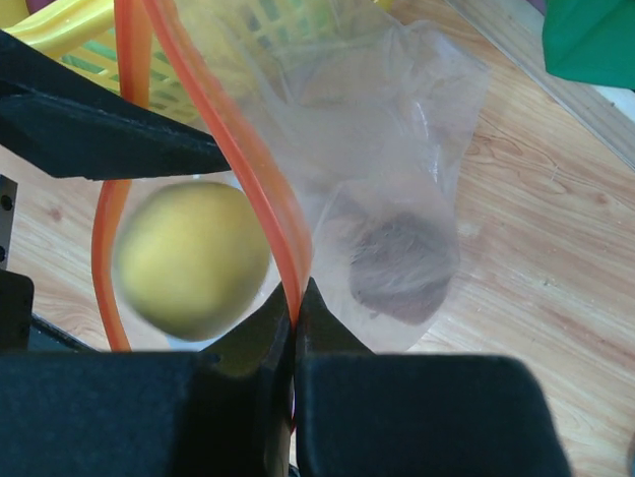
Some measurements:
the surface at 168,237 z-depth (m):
0.129
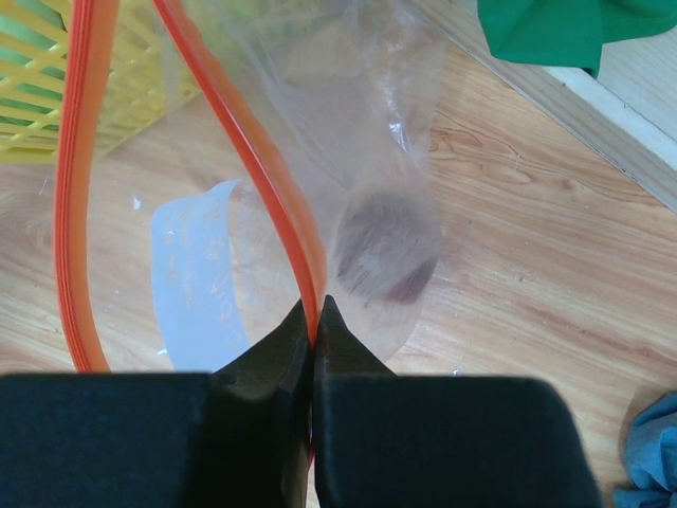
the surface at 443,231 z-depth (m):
0.361
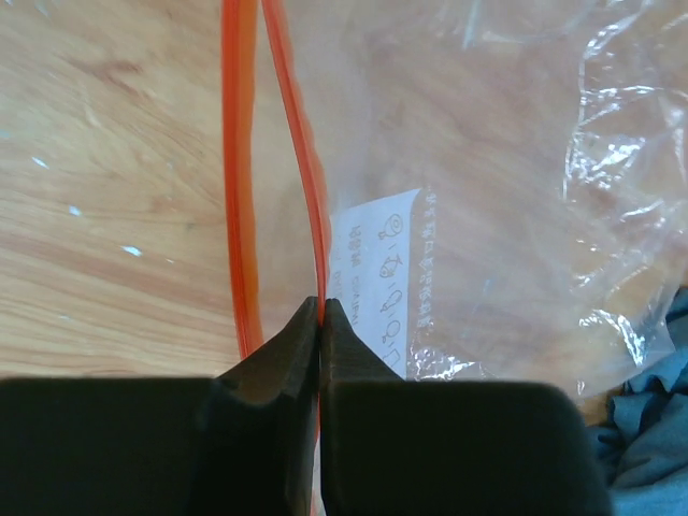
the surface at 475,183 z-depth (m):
0.225
